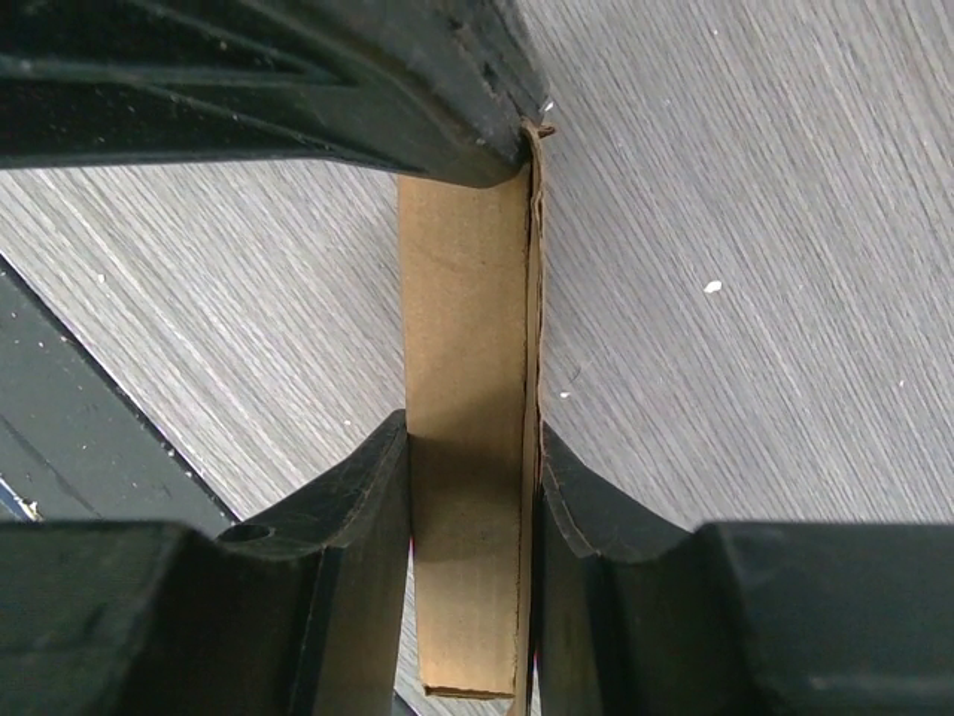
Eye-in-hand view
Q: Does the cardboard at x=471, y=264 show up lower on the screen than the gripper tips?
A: no
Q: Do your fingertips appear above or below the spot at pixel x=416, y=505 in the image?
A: above
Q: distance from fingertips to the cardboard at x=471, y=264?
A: 55 mm
